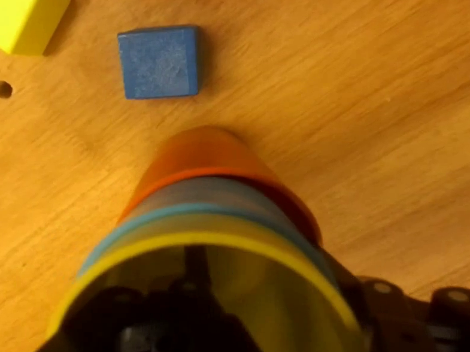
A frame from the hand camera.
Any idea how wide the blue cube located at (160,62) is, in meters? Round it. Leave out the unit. 0.03
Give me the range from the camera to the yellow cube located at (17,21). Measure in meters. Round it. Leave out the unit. 0.19
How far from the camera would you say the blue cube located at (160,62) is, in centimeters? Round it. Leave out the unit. 19
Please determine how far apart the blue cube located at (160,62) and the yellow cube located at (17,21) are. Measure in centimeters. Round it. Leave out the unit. 7
